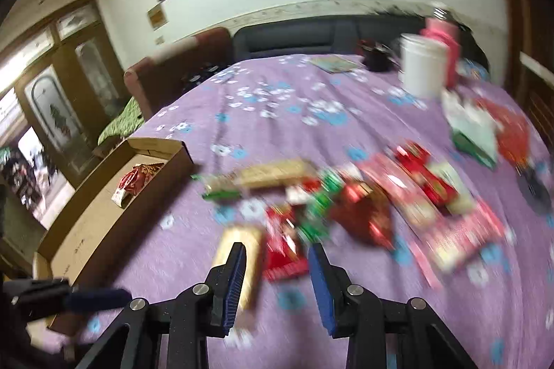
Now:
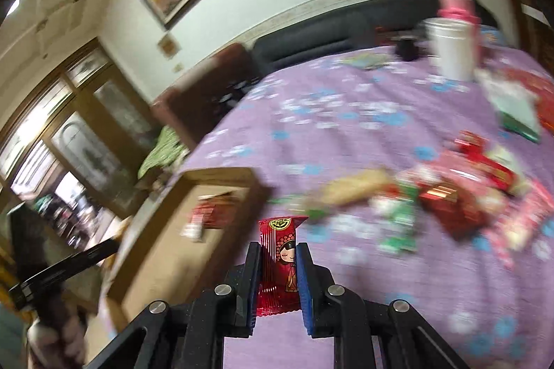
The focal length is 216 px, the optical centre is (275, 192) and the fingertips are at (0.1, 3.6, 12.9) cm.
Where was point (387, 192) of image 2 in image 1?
[305, 184]
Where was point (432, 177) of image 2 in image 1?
[355, 176]
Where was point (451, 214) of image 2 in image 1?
[364, 215]
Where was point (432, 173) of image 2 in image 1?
[357, 172]
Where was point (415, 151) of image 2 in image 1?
[348, 151]
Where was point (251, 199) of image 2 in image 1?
[174, 172]
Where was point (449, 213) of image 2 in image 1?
[363, 214]
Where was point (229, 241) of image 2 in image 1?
[143, 208]
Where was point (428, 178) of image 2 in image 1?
[351, 176]
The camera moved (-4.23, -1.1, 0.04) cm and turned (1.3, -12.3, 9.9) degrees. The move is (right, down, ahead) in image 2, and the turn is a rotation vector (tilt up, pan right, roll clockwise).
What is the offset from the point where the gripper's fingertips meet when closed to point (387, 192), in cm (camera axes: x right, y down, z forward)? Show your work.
Match in image 1: (305, 184)
Lens distortion: too large to triangulate
Estimated depth ≈ 18.8 cm
Right of the camera ≈ 10.8 cm
Down from the camera ≈ 0.0 cm
From the fingertips = (right, down, depth) − fingertips = (10.8, 0.0, 18.8) − (0.1, 3.6, 12.9) = (10.7, -3.6, 5.9) cm
Between the fingers? no
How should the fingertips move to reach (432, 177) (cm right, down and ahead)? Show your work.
Match in image 1: (355, 176)
Lens distortion: too large to triangulate
Estimated depth ≈ 15.9 cm
Right of the camera ≈ 14.4 cm
Down from the camera ≈ -1.4 cm
From the fingertips = (right, down, depth) − fingertips = (14.4, -1.4, 15.9) − (0.1, 3.6, 12.9) = (14.3, -5.0, 3.0) cm
Between the fingers? no
